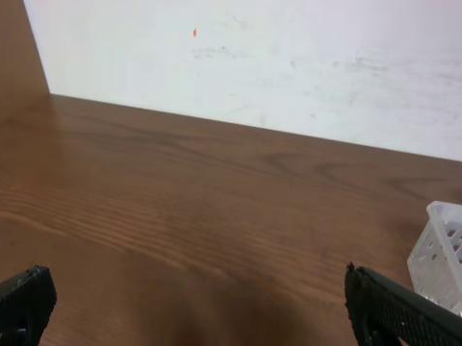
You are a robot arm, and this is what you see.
The white basket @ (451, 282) is located 30 centimetres from the end effector's fingertips.
